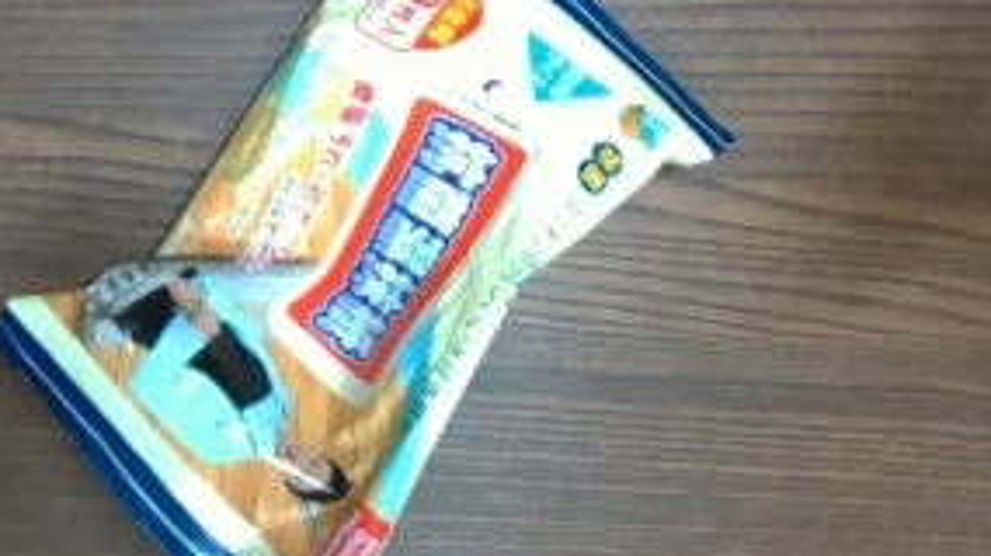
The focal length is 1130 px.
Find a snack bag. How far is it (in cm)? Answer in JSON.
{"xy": [252, 366], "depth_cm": 32.9}
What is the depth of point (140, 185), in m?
0.362
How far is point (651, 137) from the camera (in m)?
0.376
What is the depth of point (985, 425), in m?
0.443
